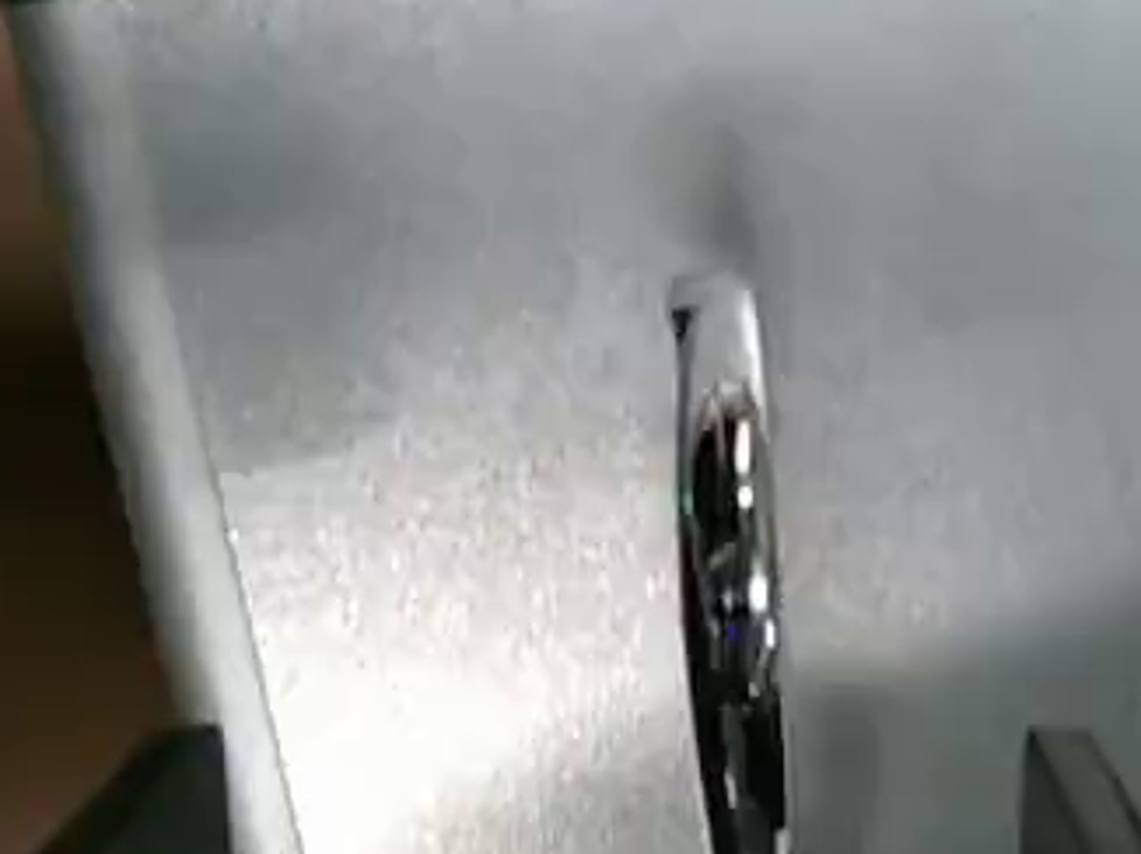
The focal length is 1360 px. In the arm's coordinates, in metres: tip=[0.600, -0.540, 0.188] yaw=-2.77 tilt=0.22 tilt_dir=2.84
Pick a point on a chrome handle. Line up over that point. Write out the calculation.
Chrome handle: at (733, 656)
Where the gripper would land: (611, 625)
Offset right in the picture ≈ 0.013 m
Offset up in the picture ≈ 0.008 m (measured parallel to the ground, though from here the point appears below the landing spot)
Picture right, in the arm's axes = (cos(yaw), sin(yaw)) = (cos(-2.77), sin(-2.77)) = (-0.932, -0.363)
Picture up, in the arm's axes = (-sin(yaw), cos(yaw)) = (0.363, -0.932)
Move = offset right * picture right + offset up * picture up = 0.013 * (-0.932, -0.363) + 0.008 * (0.363, -0.932) = (-0.009, -0.012) m
Goal = tip + move = (0.600, -0.540) + (-0.009, -0.012) = (0.591, -0.552) m
Length of the move = sqrt((-0.009)^2 + (-0.012)^2) = 0.015 m
Lined up before moving (within 0.02 m)? 0.015 < 0.02, so yes
